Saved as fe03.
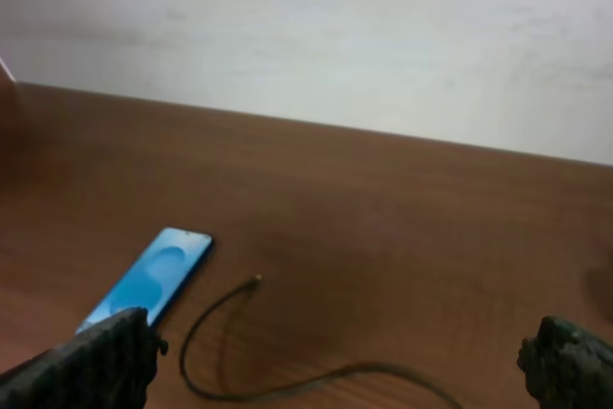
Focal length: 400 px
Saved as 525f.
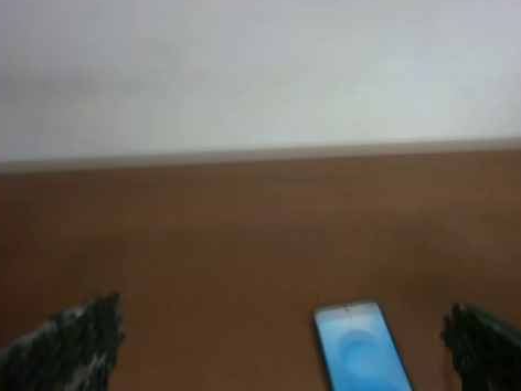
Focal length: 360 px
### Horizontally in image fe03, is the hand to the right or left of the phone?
right

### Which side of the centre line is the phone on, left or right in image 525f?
right

